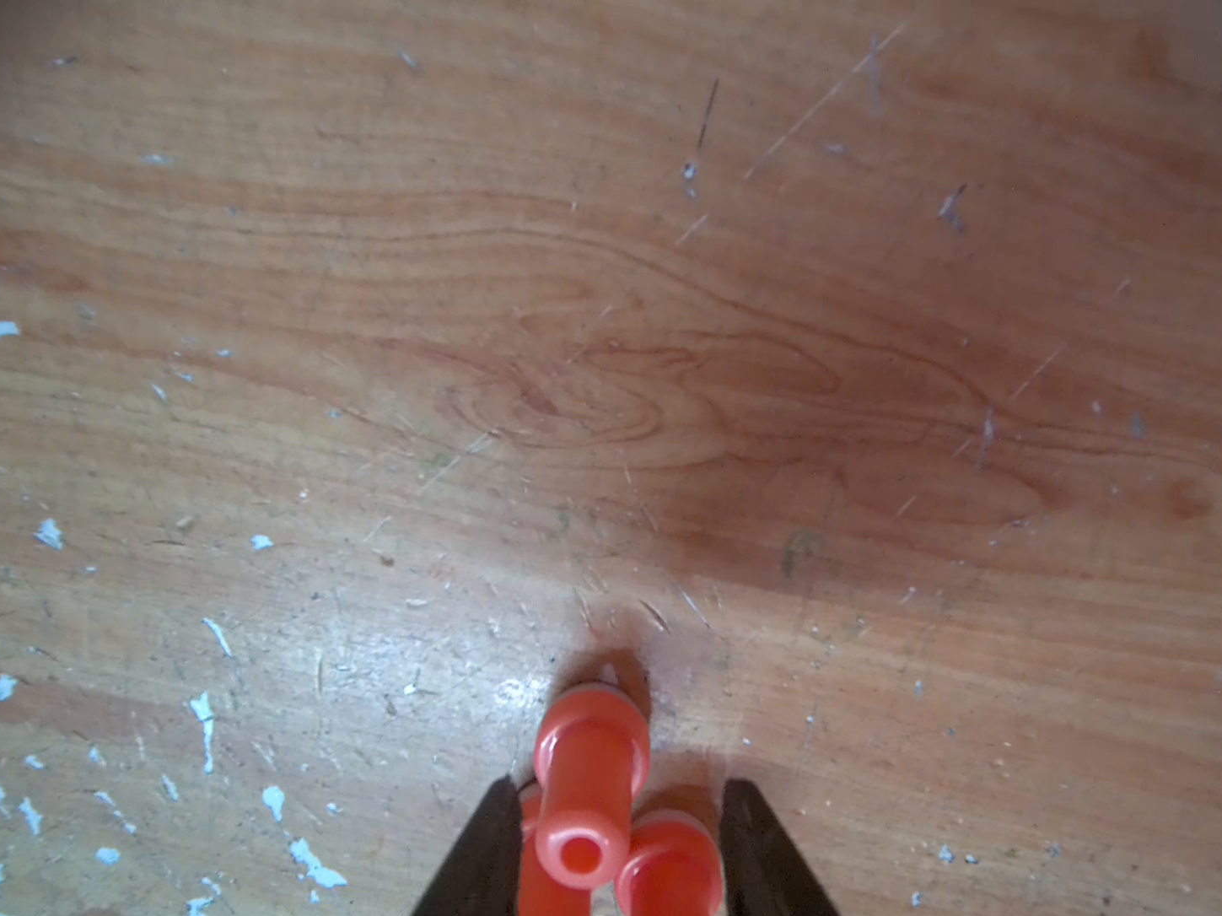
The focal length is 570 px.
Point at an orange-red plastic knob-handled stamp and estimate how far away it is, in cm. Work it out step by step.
Location: (592, 757)
Edge pixels: (536, 774), (635, 796)
Size in pixels = √((635 - 536)² + (796 - 774)²) = 101 px
True size ≈ 2.1 cm
Depth = focal length × true size / size in pixels = 570 × 2.1 / 101 = 11.9 cm
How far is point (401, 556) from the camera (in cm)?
13.1
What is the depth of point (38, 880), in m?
0.156
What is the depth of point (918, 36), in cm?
10.5
